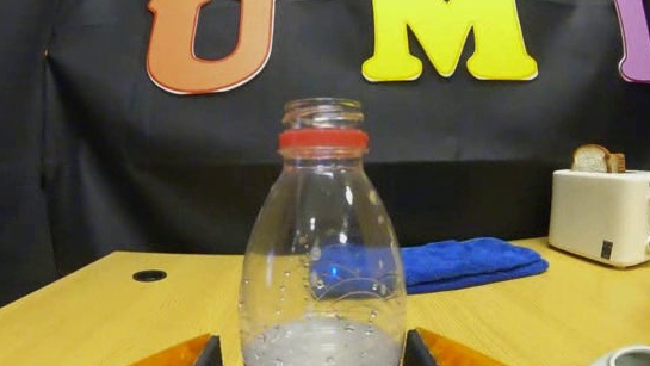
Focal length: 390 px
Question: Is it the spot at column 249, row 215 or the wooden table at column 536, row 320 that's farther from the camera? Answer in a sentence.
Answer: In this photo, of the spot at column 249, row 215 and the wooden table at column 536, row 320, the more distant one is the spot at column 249, row 215.

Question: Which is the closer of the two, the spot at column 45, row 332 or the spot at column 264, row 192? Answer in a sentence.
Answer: Comparing the spot at column 45, row 332 and the spot at column 264, row 192, the smaller distance from the camera belongs to the spot at column 45, row 332.

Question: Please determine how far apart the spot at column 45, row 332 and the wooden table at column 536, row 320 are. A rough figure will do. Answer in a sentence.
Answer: The 3D distance between the spot at column 45, row 332 and the wooden table at column 536, row 320 comes to 20 inches.

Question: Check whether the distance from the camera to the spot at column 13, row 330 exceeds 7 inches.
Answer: Yes.

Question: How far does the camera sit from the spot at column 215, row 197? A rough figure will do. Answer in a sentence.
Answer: Looking through the camera, the spot at column 215, row 197 is about 26 inches away.

